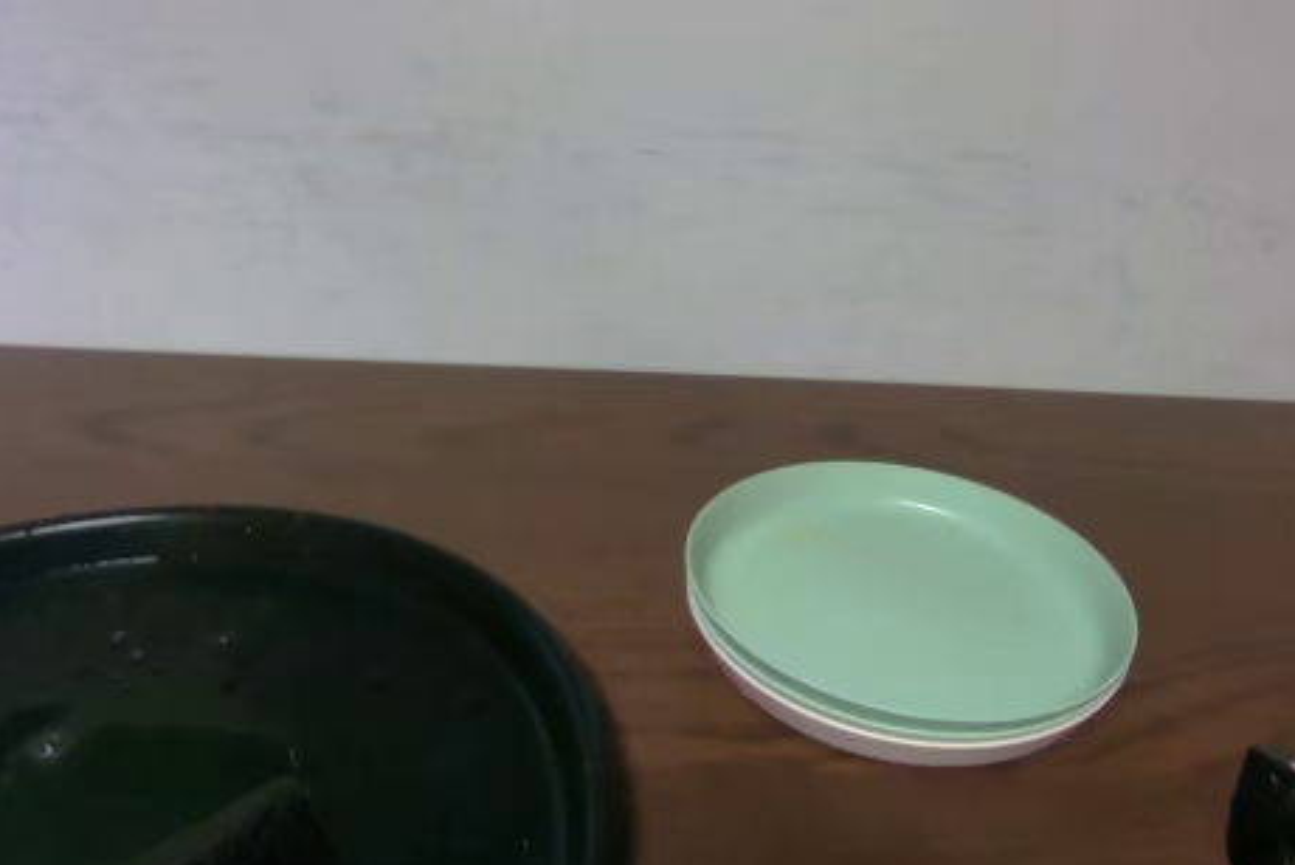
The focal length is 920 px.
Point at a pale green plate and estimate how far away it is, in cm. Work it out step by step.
Location: (913, 595)
Opposite edges: (689, 566), (1135, 633)
Size in pixels = √((1135 - 689)² + (633 - 566)²) = 451 px
True size ≈ 18.1 cm
Depth = focal length × true size / size in pixels = 920 × 18.1 / 451 = 36.9 cm
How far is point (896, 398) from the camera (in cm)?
59.9
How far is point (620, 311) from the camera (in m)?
0.59
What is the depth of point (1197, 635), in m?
0.40
